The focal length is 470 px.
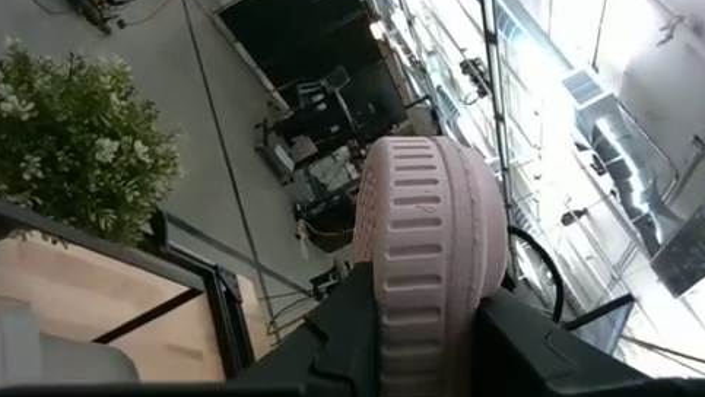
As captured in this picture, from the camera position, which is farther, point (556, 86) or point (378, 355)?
point (556, 86)

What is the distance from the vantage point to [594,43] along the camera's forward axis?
144.85 inches

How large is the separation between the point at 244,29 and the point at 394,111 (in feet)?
6.28

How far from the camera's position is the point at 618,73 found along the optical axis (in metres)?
3.56

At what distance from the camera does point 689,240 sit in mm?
3045

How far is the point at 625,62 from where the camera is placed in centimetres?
341.4

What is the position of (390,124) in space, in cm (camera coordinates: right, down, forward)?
(38.6, -74.0, 476.4)

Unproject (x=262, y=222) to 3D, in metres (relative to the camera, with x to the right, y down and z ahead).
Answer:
(-0.739, 0.199, 3.919)

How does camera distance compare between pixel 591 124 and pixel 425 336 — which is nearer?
pixel 425 336

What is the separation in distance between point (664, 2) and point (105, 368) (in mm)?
3520

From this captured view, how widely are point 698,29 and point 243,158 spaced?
342.3cm

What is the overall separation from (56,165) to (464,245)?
38.8 cm

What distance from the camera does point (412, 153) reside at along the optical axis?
98 millimetres

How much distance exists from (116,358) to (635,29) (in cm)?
374.5

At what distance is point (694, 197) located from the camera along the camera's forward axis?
10.762 ft

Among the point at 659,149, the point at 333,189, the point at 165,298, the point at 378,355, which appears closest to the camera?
the point at 378,355

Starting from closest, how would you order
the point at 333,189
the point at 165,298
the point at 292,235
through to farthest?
the point at 165,298
the point at 292,235
the point at 333,189

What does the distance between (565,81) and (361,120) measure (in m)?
1.92

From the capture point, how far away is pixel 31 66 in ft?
1.32

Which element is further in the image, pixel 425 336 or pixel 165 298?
pixel 165 298

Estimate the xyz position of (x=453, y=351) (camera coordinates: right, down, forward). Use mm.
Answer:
(18, 28, 86)

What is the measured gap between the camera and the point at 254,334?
863mm

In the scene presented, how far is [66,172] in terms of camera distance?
38.1cm
